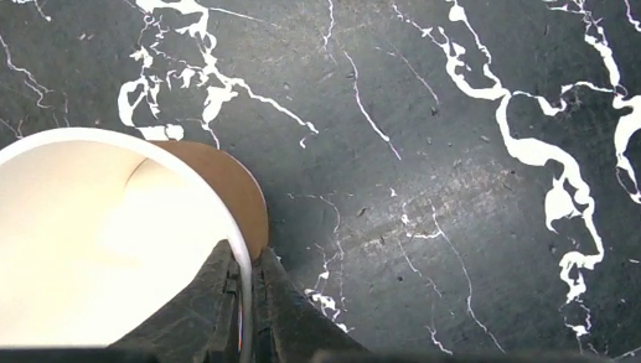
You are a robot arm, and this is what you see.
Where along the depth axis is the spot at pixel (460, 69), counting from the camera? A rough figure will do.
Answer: 0.25 meters
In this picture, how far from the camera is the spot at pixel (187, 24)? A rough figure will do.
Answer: 0.24 meters
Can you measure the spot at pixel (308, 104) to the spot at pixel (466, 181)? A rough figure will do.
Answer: 0.08 meters
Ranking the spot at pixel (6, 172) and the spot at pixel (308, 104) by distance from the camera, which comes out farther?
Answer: The spot at pixel (308, 104)
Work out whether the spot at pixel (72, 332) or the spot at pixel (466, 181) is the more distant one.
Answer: The spot at pixel (466, 181)
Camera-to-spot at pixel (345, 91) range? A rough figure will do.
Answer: 0.24 meters
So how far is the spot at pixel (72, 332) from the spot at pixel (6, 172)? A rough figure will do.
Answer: 0.05 meters
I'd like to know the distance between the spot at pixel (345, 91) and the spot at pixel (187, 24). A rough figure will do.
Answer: 0.08 meters
